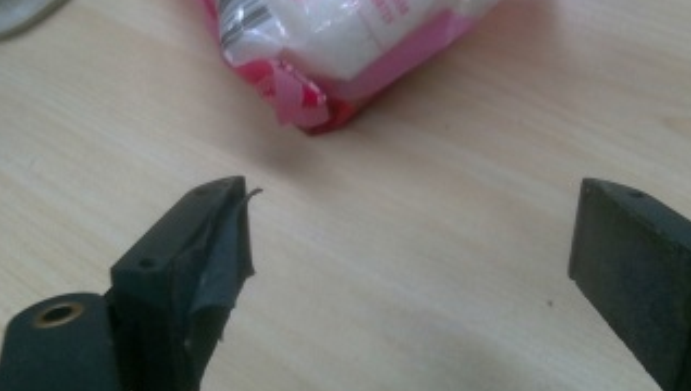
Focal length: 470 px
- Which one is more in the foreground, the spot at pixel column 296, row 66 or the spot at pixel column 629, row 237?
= spot at pixel column 629, row 237
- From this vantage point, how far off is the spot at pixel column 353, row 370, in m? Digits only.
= 0.137
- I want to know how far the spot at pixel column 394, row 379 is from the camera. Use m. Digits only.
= 0.135
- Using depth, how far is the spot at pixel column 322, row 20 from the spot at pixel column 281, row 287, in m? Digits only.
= 0.082
